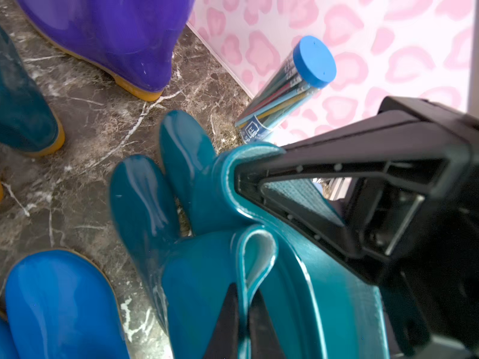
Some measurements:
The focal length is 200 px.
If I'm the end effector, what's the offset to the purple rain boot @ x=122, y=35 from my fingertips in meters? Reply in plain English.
0.153 meters to the left, 0.126 meters up and 0.244 meters forward in the hand's frame.
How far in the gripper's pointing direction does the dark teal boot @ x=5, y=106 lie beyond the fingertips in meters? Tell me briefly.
Approximately 0.130 meters.
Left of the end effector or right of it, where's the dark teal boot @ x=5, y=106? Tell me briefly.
Looks like left.
